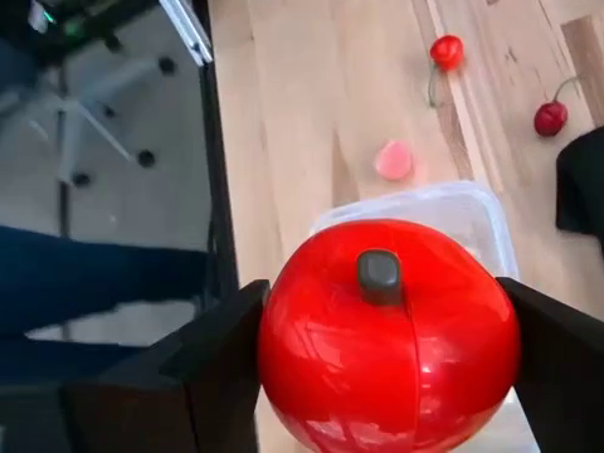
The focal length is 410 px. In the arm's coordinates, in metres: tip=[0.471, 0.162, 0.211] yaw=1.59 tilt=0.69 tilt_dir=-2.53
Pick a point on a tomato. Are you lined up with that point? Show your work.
Tomato: pixel (388, 334)
Going straight down, the gripper lands at: (386, 297)
Error right in the picture ≈ 0.011 m
Error up in the picture ≈ -0.008 m
Picture right, in the arm's axes = (cos(yaw), sin(yaw)) = (cos(1.59), sin(1.59)) = (-0.019, 1.000)
Picture up, in the arm's axes = (-sin(yaw), cos(yaw)) = (-1.000, -0.019)
Move = error right × picture right + error up × picture up = 0.011 × (-0.019, 1.000) + (-0.008) × (-1.000, -0.019) = (0.008, 0.011) m
New position = tip + move = (0.471, 0.162) + (0.008, 0.011) = (0.479, 0.173) m
Length of the move = √(0.008² + 0.011²) = 0.014 m
Lined up (within 0.02 m)? 0.014 < 0.02, so yes
